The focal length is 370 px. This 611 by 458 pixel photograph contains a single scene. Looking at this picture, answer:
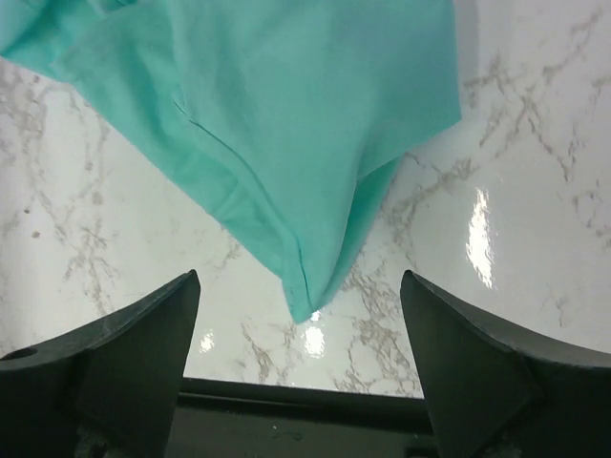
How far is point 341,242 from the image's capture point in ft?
0.795

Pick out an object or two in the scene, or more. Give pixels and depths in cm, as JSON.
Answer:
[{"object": "teal t-shirt", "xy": [286, 114], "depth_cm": 21.6}]

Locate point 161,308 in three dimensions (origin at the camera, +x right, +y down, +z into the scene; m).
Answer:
(-0.042, 0.023, 0.111)

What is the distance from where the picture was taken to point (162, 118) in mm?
264

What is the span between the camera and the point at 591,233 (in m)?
0.220

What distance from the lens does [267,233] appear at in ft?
0.918

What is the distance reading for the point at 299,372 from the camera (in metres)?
0.298

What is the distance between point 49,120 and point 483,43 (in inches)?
14.52

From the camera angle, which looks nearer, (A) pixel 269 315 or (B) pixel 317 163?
(B) pixel 317 163

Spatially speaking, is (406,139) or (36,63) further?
(36,63)

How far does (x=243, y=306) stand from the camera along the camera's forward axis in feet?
1.003

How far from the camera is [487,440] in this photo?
81 millimetres

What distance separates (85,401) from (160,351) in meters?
0.037

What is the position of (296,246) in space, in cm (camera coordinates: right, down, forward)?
(-0.5, 1.2, 26.2)

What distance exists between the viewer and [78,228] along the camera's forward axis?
0.353 meters

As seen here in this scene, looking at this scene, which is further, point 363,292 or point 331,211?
point 363,292

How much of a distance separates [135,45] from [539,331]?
1.072 ft

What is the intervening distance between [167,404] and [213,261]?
19.9 cm
